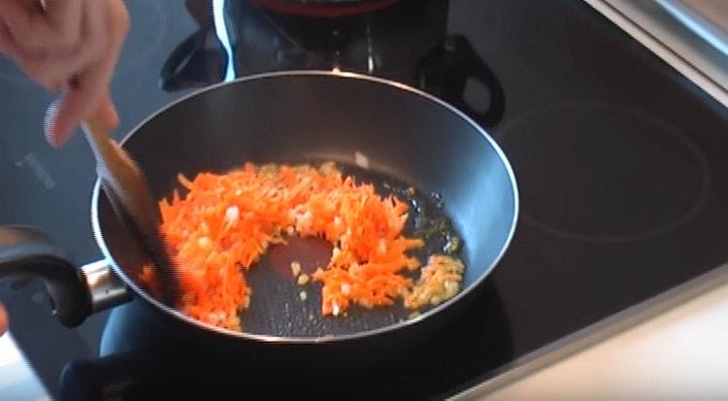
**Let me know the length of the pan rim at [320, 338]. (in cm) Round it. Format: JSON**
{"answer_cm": 24}

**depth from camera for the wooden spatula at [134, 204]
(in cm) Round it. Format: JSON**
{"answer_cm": 104}

